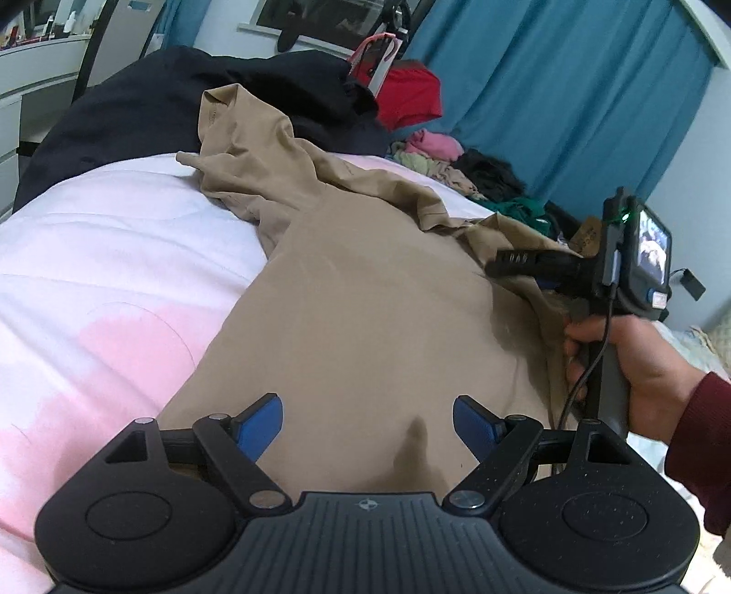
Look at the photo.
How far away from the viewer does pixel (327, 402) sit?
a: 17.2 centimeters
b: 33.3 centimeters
a: 17.2 centimeters
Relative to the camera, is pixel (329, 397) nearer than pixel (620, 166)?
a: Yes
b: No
a: Yes
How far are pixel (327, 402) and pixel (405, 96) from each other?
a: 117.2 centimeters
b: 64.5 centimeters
a: 117.2 centimeters
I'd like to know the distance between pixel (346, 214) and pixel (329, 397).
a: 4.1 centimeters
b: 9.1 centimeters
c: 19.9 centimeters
c: 19.9 centimeters
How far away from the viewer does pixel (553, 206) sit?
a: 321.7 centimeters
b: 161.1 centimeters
b: 161.1 centimeters
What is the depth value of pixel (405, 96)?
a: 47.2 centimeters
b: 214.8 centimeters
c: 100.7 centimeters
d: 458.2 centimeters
c: 100.7 centimeters
